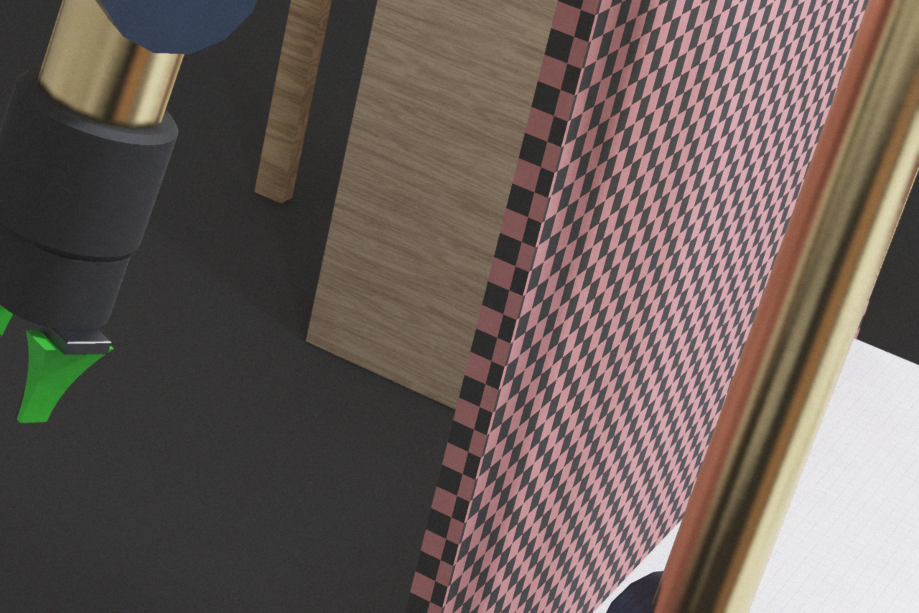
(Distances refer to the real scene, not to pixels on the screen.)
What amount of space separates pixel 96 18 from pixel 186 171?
8.916 ft

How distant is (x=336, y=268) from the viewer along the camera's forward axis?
305.9 centimetres

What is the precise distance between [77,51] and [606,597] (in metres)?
0.75

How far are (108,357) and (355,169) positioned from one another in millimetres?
419

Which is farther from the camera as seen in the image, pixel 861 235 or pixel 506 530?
pixel 506 530

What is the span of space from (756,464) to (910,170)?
176 millimetres

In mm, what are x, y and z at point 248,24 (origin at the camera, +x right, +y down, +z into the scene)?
(-403, -539, 4198)

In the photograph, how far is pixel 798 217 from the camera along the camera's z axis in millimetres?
1109

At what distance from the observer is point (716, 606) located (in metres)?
1.19

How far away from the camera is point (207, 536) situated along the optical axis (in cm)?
264.5

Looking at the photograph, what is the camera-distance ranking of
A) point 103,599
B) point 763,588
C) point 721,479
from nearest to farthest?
point 721,479 < point 763,588 < point 103,599

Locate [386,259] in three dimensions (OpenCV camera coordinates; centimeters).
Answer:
(-10.0, -6.4, 301.6)

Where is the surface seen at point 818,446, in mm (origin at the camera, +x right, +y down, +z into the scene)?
(288, 112, 1767)

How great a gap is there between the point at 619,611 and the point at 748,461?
0.13 m

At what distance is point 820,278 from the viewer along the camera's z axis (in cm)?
110.4

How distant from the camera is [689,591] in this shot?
1189 millimetres

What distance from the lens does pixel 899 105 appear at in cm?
106.3

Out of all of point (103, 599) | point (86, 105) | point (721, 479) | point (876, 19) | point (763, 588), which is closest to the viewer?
point (86, 105)

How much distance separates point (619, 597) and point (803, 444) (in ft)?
0.50

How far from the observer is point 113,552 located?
2.57 m

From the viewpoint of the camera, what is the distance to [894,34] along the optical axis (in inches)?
41.46

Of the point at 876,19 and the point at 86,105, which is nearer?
the point at 86,105
